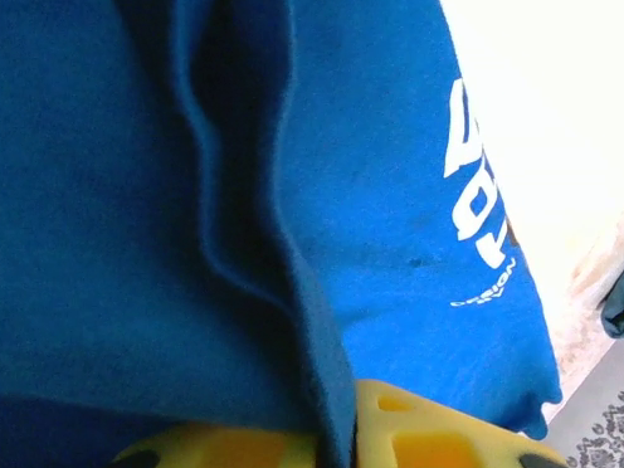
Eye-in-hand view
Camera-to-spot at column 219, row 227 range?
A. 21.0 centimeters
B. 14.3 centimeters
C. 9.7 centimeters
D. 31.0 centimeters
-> C
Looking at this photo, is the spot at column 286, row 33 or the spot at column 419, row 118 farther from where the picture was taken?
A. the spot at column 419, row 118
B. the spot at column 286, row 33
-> A
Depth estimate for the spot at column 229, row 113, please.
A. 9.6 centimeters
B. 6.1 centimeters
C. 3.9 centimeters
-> A
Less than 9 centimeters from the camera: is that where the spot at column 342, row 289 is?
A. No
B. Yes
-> A
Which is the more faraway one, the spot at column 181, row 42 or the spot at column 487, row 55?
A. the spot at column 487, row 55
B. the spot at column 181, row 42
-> A
